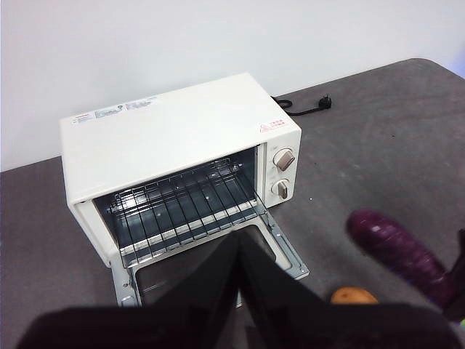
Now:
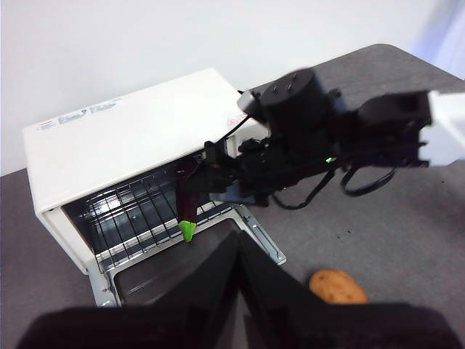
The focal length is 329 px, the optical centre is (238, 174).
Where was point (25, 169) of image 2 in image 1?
[59, 157]
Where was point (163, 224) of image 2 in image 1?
[187, 224]
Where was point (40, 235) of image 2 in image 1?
[67, 224]
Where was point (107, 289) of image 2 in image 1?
[129, 284]
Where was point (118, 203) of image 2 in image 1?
[145, 200]
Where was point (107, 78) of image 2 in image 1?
[143, 76]
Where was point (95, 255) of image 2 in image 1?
[119, 249]
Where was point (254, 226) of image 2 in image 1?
[278, 235]
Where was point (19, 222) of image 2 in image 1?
[48, 210]
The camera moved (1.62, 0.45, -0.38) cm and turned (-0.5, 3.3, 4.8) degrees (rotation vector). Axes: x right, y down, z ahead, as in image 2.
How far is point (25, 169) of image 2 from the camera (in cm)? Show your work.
In image 1: (59, 157)
Lens distortion: small
Without the rotation = (59, 157) rotated by (0.5, -3.3, -4.8) degrees = (33, 170)
Shift in x = 33 - 25 = 8 px, too small to triangulate
Depth ~ 79.5 cm
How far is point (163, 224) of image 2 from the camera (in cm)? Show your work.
In image 1: (187, 224)
Lens distortion: small
Without the rotation = (187, 224) rotated by (0.5, -3.3, -4.8) degrees = (172, 226)
Shift in x = 172 - 163 = 9 px, too small to triangulate
Depth ~ 57.8 cm
